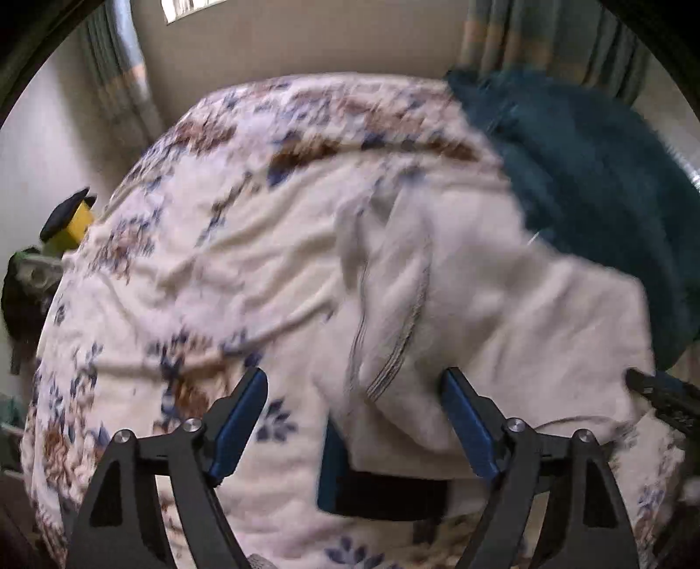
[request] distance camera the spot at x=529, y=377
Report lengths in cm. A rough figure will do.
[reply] 14
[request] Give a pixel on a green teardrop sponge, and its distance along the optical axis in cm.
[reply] no green teardrop sponge in view
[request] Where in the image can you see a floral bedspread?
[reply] x=228, y=244
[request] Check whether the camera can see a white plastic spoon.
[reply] no
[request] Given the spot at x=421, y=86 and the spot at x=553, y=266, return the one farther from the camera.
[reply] spot at x=421, y=86
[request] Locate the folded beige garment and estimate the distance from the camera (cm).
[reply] x=494, y=324, 14 centimeters
